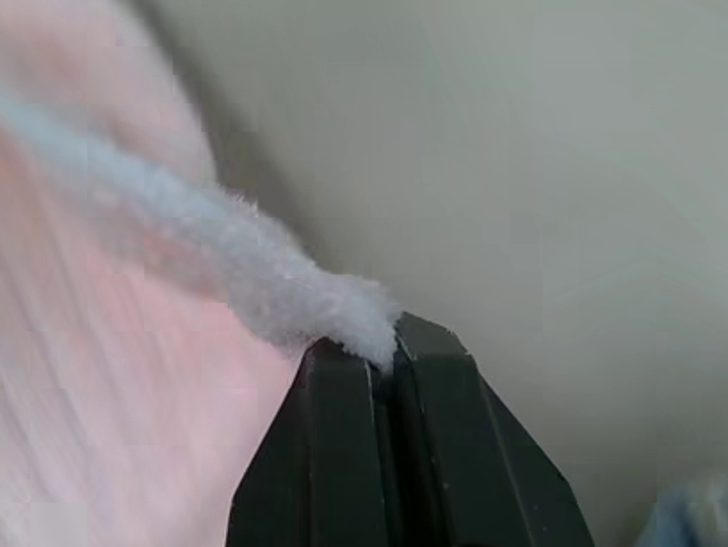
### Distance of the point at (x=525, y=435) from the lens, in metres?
Approximately 0.070 metres.

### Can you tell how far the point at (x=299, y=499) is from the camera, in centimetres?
Maybe 6.2 centimetres.

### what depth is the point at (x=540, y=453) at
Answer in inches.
Maybe 2.7 inches.

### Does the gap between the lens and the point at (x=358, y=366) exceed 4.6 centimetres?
Yes

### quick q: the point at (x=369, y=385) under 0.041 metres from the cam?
No

